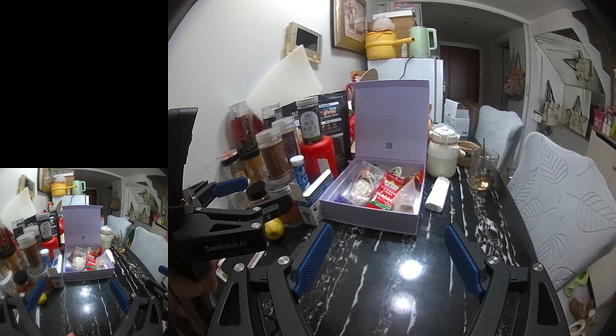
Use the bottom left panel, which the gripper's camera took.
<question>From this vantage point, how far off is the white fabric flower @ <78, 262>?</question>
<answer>37.0 cm.</answer>
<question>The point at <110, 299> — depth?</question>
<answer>25.4 cm.</answer>
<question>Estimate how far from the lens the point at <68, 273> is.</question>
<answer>29.9 cm.</answer>
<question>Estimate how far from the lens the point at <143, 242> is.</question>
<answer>49.1 cm.</answer>
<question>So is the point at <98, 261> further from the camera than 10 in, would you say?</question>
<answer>Yes.</answer>
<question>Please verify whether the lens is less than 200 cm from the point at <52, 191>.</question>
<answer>Yes.</answer>
